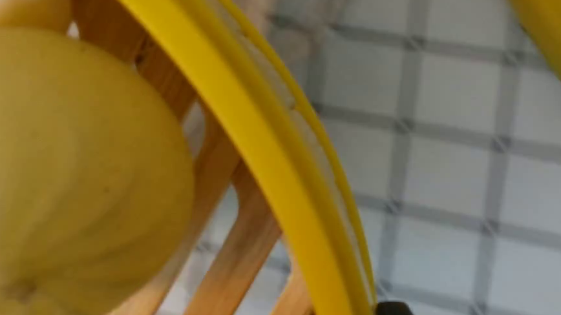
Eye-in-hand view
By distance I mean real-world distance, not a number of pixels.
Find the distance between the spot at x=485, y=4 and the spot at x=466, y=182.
approx. 8.4 cm

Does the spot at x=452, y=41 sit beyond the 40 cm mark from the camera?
nope

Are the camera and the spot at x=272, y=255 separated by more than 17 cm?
yep

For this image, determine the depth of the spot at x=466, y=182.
approx. 27.4 cm

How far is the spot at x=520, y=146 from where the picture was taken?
approx. 26.8 cm

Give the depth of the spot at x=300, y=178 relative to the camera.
approx. 7.4 cm

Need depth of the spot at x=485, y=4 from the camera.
approx. 27.3 cm

